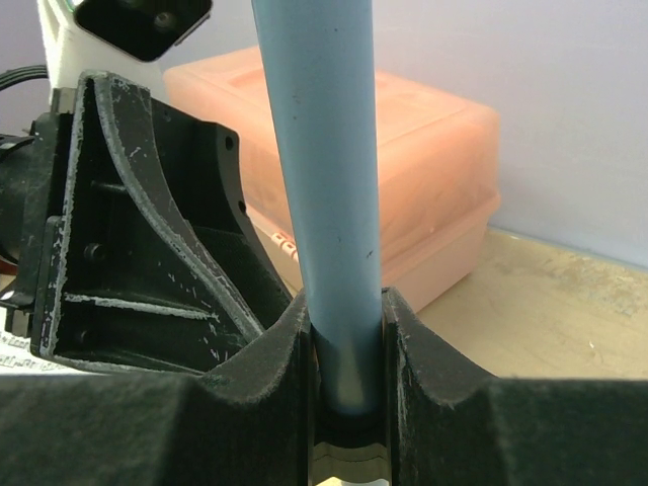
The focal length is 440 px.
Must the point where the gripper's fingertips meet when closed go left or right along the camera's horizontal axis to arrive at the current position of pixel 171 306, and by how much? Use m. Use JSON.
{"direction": "left", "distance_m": 0.061}

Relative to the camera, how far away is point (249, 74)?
53.7 centimetres

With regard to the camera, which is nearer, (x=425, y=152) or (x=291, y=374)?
(x=291, y=374)

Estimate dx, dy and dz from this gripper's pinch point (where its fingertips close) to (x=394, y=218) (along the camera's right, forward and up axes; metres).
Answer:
(0.049, 0.209, 0.038)

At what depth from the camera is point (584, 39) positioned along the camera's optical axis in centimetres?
44.3

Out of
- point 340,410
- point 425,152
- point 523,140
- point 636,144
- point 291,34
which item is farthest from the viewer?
point 523,140

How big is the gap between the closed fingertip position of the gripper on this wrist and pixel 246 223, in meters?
0.074

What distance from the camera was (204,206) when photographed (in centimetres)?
20.0

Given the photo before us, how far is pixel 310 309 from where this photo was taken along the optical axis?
0.344 feet

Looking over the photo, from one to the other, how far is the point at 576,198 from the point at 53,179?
0.559m

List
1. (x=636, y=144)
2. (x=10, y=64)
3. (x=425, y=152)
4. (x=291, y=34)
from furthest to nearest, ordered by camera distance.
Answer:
(x=10, y=64), (x=636, y=144), (x=425, y=152), (x=291, y=34)

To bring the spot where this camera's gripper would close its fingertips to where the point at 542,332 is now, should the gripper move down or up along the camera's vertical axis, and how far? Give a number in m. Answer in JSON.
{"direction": "down", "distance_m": 0.078}

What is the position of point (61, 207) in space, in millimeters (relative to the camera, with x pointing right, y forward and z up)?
(-91, 159, 12)

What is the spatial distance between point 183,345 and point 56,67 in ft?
0.364

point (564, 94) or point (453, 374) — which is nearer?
point (453, 374)

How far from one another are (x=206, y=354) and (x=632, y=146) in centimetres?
51.9

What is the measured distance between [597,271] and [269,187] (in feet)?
1.317

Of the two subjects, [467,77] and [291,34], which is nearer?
[291,34]

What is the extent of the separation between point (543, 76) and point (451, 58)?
4.42 inches

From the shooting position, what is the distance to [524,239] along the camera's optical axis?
0.571 metres

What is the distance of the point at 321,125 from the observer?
0.076 m

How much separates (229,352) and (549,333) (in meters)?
0.408

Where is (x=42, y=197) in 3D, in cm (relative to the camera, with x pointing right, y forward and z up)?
(-9.6, 15.6, 1.5)

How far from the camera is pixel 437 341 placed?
0.309 ft

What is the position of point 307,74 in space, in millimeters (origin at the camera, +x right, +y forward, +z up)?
(-3, 72, 27)

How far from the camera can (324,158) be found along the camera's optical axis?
3.14 inches

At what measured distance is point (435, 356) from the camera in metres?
0.085
